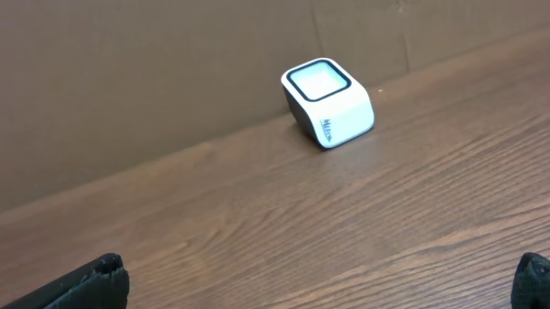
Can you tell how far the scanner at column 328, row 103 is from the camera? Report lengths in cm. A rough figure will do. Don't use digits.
forty-seven centimetres

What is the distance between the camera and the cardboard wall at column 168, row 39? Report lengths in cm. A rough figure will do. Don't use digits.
fifty-seven centimetres

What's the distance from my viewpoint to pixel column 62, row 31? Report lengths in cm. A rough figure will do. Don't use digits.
fifty-five centimetres

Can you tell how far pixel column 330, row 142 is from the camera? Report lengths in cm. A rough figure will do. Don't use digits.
forty-eight centimetres

